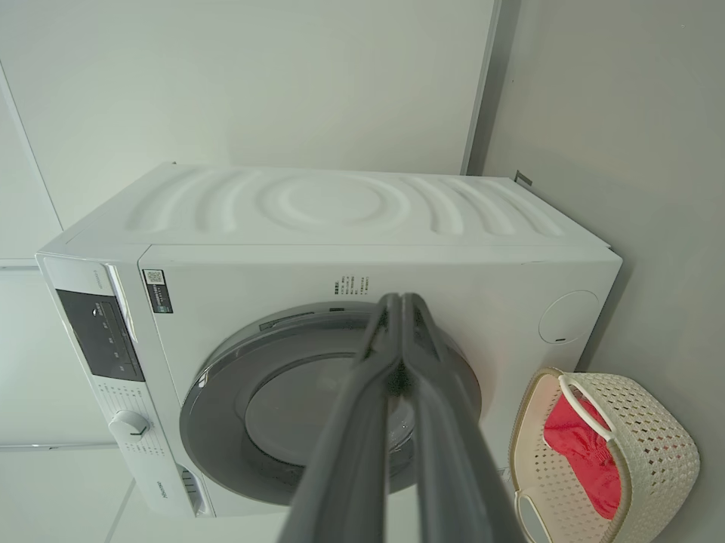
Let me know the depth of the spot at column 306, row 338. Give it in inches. 19.1 in.
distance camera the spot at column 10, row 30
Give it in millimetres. 815 mm.
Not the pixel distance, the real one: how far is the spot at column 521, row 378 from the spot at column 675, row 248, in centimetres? 27.7 cm.
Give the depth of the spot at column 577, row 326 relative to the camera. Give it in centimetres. 52.4 cm.
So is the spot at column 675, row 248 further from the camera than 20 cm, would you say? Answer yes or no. Yes.
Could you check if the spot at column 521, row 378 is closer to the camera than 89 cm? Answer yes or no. Yes.
